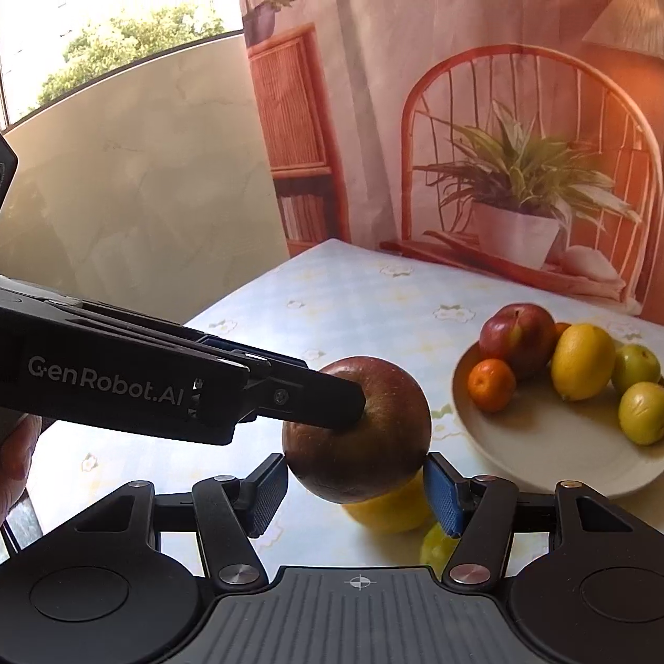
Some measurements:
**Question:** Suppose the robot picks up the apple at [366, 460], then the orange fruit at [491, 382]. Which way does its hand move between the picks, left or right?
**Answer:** right

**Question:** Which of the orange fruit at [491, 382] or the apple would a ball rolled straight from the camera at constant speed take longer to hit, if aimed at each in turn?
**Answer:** the orange fruit

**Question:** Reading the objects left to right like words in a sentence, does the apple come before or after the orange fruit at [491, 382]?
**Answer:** before

